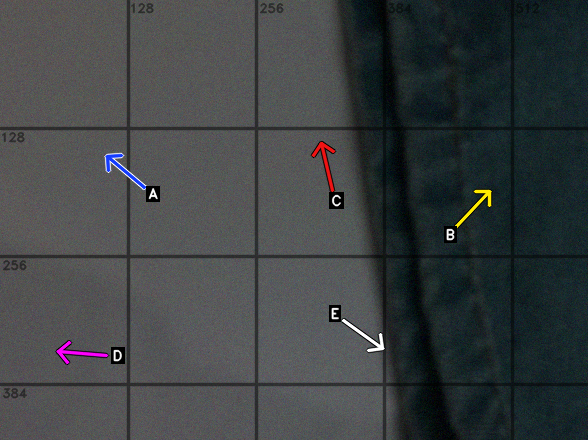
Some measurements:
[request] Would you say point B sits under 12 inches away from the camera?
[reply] Yes
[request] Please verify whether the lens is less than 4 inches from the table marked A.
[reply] No
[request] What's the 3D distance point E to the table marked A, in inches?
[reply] Around 2.8 inches
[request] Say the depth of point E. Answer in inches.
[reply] Around 7.2 inches
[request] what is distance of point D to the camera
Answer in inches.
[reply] Around 5.7 inches
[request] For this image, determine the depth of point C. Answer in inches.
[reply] Around 6.9 inches
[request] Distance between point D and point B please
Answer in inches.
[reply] Around 4.0 inches
